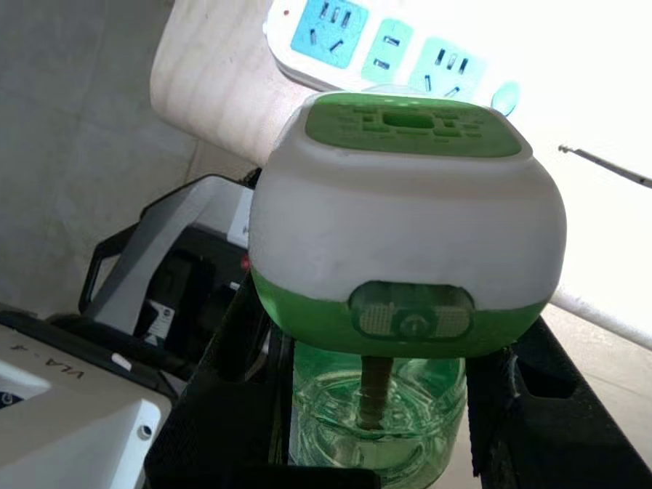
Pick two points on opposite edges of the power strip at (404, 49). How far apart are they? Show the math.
Actual span ~ 12.3 cm
Opposite edges: (264, 31), (496, 62)
Span in pixels = sqrt((496 - 264)**2 + (62 - 31)**2) = 234 px
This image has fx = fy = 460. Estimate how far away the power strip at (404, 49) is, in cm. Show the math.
Distance = focal length * actual span / span in pixels = 460 * 12.3 / 234 = 24.2 cm
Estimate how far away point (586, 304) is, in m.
0.28
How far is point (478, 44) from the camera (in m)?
0.23
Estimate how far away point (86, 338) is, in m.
0.45
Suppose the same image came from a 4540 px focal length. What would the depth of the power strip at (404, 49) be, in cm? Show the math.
Distance = focal length * actual span / span in pixels = 4540 * 12.3 / 234 = 238.6 cm
